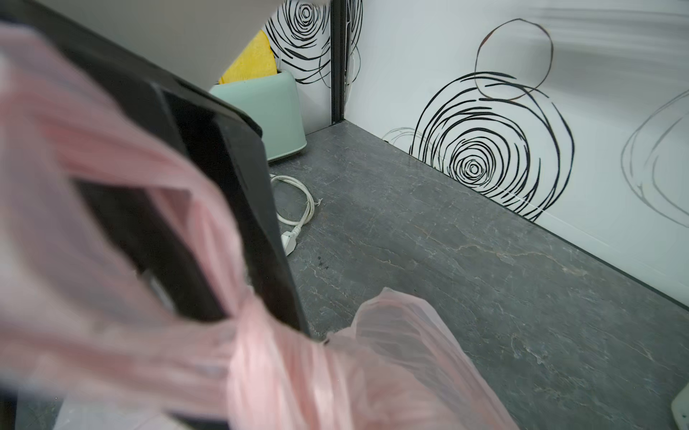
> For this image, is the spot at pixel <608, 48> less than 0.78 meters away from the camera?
yes
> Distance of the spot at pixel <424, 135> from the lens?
approximately 0.598 meters
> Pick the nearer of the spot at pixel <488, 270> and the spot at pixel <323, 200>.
the spot at pixel <488, 270>
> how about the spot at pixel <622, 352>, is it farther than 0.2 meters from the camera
yes
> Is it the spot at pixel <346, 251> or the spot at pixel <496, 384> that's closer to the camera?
the spot at pixel <496, 384>
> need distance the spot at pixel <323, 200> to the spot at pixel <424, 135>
approximately 0.313 meters
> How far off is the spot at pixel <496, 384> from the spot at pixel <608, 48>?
approximately 0.439 meters
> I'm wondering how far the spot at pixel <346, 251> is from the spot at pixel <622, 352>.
approximately 0.362 meters
